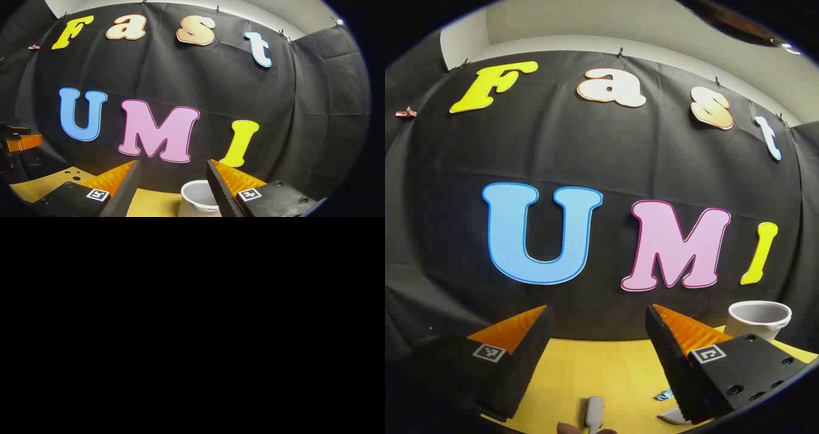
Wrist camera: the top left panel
Say the depth of the spot at (224, 15). (in cm) Number only.

65

What's the 3D distance the spot at (235, 29) to the spot at (79, 39)? (in cm) Number only.

97

Where along the depth axis is the spot at (170, 41), counting from the camera? (in cm) Number only.

61

